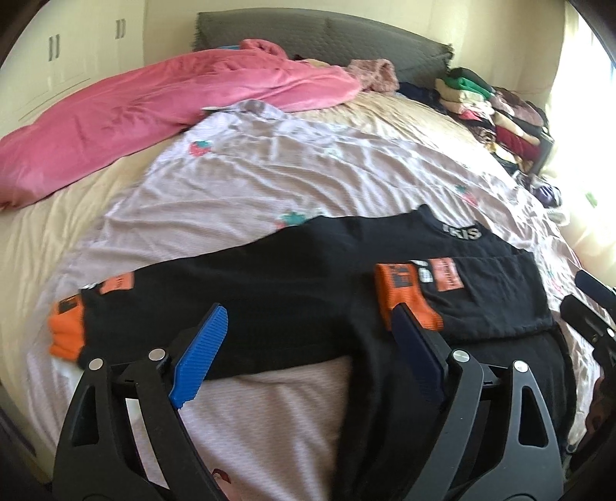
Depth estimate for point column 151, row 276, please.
Approx. 213mm
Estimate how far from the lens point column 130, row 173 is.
Approx. 373mm
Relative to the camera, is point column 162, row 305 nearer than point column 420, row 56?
Yes
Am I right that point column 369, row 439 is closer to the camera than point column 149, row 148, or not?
Yes
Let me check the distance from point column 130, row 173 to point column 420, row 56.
Approx. 2100mm
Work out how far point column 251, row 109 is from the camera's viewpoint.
Approx. 569mm
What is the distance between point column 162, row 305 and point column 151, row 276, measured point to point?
Approx. 42mm
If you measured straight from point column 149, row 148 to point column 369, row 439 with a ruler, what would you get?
Approx. 676mm
